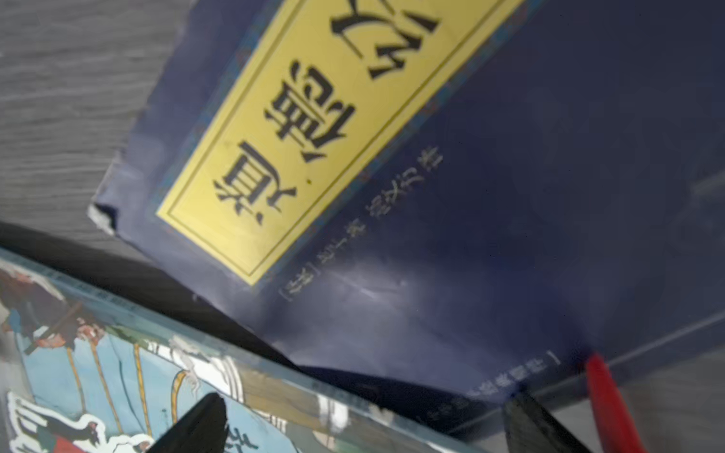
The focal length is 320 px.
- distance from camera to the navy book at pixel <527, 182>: 7.2 cm
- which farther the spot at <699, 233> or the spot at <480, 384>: the spot at <480, 384>
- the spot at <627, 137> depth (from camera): 6.3 cm
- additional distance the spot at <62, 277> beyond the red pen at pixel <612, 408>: 4.8 cm
